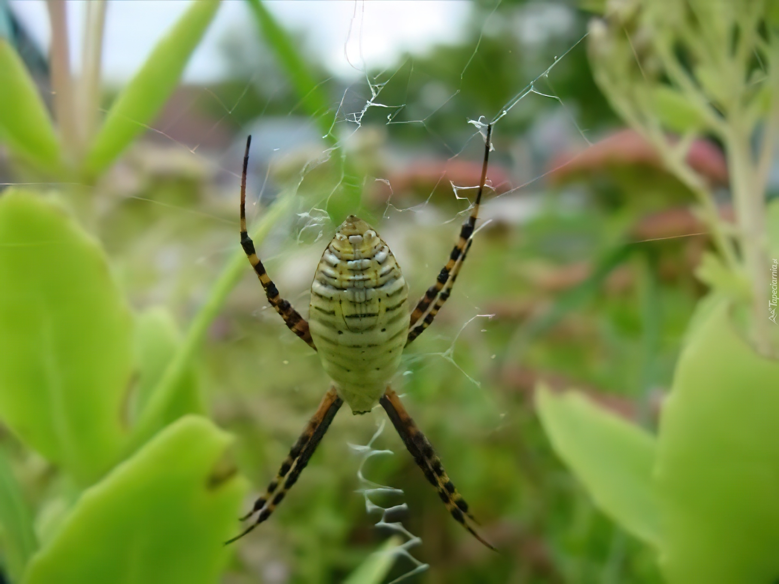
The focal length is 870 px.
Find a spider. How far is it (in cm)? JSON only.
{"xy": [360, 340], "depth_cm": 9.0}
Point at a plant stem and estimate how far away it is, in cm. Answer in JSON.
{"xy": [751, 229], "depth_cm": 11.4}
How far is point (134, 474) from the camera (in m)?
0.087
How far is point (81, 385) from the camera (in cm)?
9.9
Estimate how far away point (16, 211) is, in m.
0.087
